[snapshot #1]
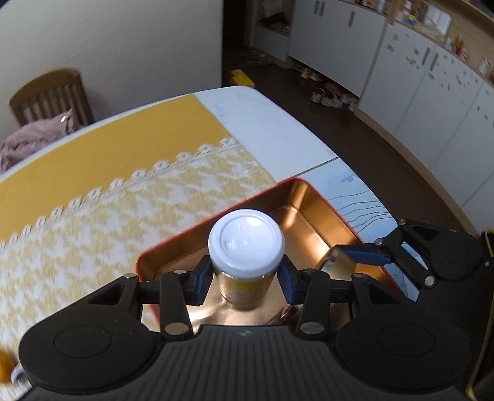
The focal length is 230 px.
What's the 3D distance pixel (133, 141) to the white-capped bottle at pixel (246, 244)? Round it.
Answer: 31 cm
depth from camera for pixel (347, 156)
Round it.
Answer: 147 cm
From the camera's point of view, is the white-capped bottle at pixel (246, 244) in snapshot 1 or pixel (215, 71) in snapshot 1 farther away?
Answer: Pixel (215, 71) in snapshot 1
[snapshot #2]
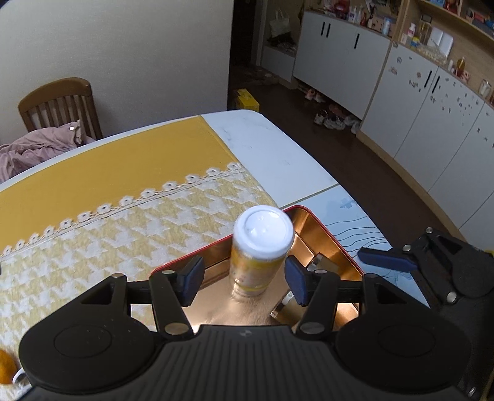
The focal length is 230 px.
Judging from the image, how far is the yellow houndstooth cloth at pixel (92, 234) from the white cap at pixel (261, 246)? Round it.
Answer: 25 cm
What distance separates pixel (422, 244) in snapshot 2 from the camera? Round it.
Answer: 15 cm
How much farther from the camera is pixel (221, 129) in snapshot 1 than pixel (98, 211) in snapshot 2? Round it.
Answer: 7 cm
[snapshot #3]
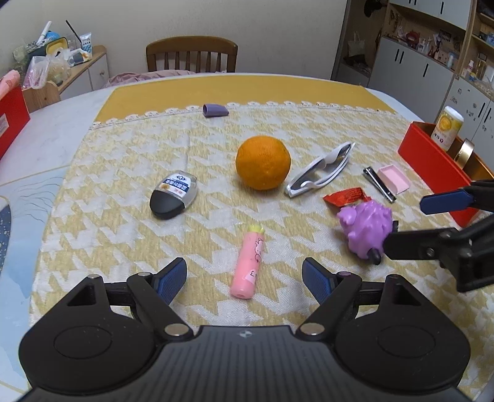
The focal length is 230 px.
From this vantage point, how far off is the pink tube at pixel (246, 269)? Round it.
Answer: 17 cm
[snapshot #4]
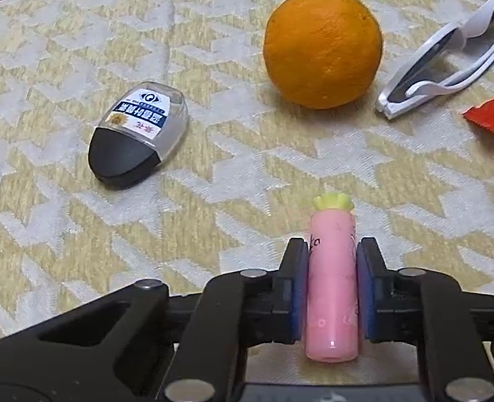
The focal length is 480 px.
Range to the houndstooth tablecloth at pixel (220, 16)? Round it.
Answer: 27 cm
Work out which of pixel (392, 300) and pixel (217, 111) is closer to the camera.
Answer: Pixel (392, 300)
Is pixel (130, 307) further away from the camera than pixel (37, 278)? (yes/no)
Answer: No
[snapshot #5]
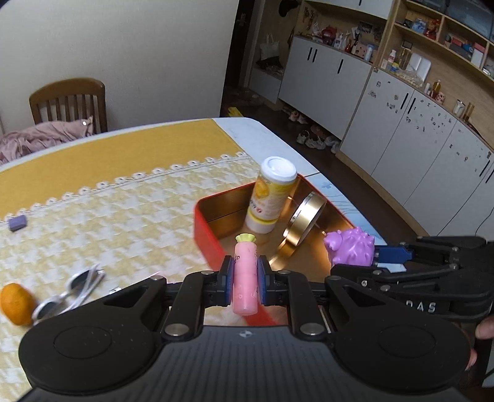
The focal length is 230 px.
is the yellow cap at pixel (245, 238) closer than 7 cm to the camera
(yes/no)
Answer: No
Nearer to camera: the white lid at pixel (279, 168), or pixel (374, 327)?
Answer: Pixel (374, 327)
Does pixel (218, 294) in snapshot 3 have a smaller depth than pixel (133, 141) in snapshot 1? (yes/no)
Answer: Yes
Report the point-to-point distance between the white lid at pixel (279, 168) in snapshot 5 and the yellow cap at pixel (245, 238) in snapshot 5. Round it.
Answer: 14 cm
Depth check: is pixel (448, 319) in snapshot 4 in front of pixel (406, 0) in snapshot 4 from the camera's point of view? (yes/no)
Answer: Yes
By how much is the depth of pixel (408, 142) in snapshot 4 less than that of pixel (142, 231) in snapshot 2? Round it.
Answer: 8 cm
